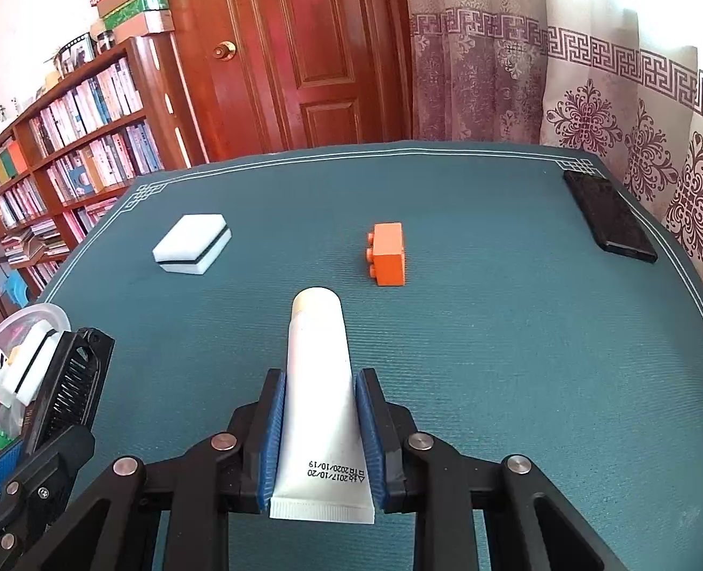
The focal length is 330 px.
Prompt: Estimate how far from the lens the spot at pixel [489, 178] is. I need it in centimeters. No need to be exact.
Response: 34 centimeters

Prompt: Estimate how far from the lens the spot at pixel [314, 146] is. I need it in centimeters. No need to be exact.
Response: 107 centimeters

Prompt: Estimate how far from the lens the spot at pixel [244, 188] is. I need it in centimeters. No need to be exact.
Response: 38 centimeters

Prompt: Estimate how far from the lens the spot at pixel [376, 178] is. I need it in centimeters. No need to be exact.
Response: 36 centimeters

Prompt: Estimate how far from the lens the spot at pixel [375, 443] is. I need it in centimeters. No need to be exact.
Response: 8 centimeters

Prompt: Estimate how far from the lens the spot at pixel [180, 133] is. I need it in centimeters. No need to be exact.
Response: 94 centimeters

